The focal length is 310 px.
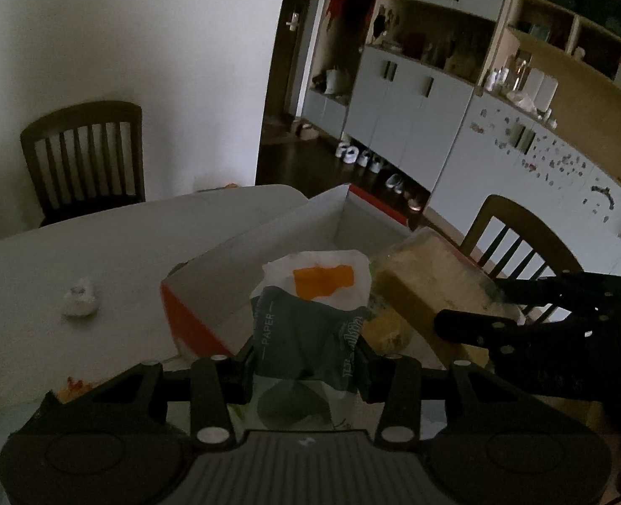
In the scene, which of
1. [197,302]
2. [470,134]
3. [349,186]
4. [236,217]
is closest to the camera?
[197,302]

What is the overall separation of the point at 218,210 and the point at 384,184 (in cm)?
202.1

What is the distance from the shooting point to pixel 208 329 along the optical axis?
0.210 m

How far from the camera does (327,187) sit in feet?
6.997

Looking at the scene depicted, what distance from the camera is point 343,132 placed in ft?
8.215

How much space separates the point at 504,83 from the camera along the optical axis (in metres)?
1.416

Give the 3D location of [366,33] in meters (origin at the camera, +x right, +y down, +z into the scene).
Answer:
(0.434, -1.682, 1.951)

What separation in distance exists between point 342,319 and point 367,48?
8.116 feet

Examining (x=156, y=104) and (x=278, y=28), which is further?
(x=278, y=28)

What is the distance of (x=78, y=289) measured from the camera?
0.293 meters

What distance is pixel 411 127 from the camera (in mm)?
1943

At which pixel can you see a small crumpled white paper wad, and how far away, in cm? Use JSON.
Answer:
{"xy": [80, 301], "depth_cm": 28.5}

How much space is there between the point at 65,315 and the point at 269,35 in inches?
44.21

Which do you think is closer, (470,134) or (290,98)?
(470,134)

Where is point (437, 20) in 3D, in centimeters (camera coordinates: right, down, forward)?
(93.6, -172.0, 170.0)

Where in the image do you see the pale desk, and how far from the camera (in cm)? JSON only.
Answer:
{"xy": [99, 248], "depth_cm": 37.6}

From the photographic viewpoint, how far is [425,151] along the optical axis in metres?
1.900

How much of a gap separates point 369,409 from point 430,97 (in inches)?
78.27

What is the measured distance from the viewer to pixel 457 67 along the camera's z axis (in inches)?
65.35
